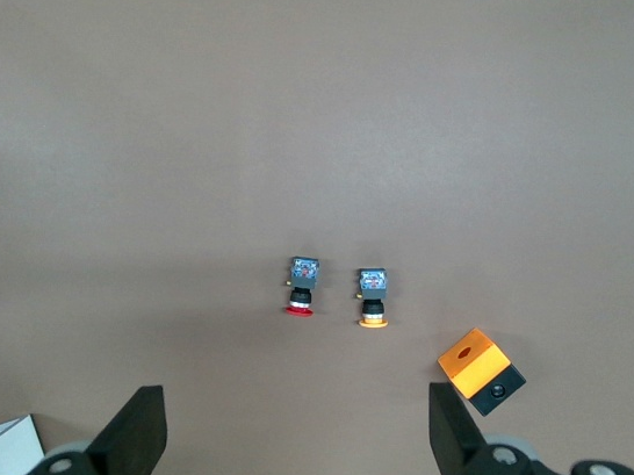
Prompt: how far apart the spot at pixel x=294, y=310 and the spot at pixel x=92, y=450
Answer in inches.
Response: 19.3 inches

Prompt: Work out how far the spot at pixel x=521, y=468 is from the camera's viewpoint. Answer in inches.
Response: 3.9 inches

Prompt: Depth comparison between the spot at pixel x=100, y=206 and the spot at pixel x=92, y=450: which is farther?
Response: the spot at pixel x=100, y=206

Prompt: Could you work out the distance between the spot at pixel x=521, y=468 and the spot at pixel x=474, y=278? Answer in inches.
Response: 21.4 inches

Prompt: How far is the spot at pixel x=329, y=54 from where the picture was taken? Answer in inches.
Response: 23.4 inches

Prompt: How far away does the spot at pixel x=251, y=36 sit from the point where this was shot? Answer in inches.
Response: 23.5 inches

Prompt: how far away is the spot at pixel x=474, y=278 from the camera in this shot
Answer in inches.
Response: 24.2 inches

